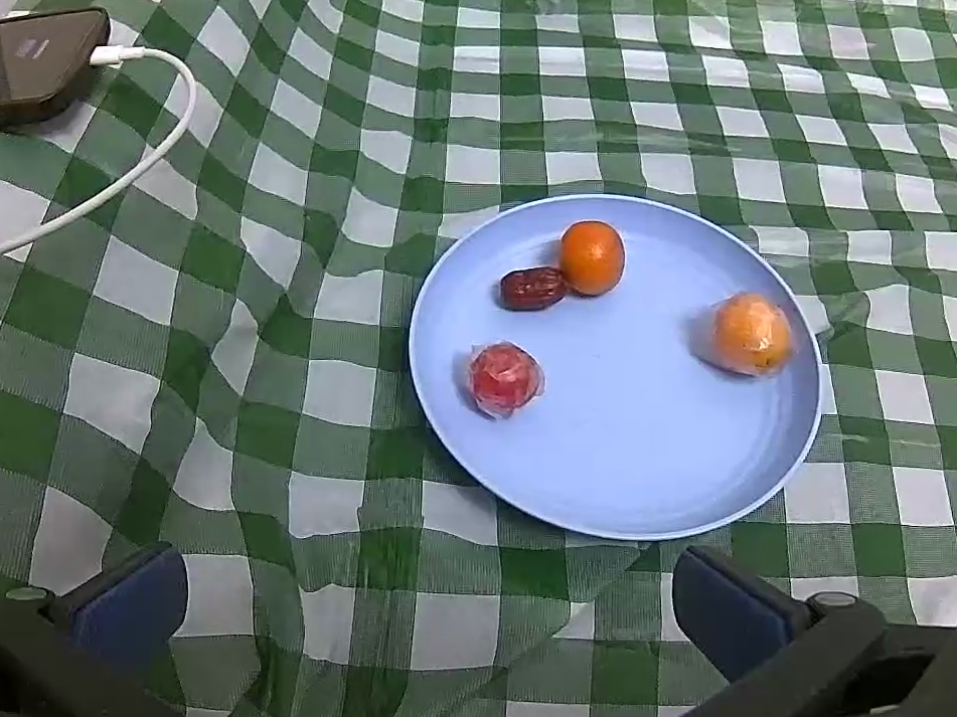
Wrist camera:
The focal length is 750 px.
For the wrapped orange at pixel (752,332) to be centred across the width of the image, it must move to the left.
The side of the image the dark date must move toward to reach the wrapped orange at pixel (752,332) is the right.
The vertical direction in the picture that takes the wrapped orange at pixel (752,332) to the plate at pixel (619,442) is down.
